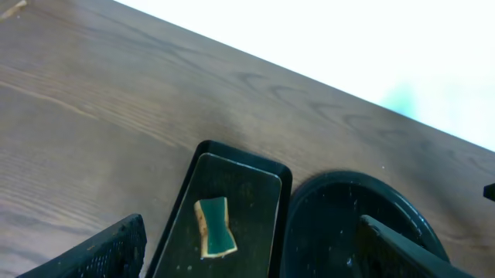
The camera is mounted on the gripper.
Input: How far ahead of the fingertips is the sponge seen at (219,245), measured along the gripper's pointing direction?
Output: 20.6 centimeters.
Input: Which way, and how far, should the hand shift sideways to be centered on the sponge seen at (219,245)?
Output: Left 4.9 centimeters.
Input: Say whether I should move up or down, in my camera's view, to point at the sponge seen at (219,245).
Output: Down.
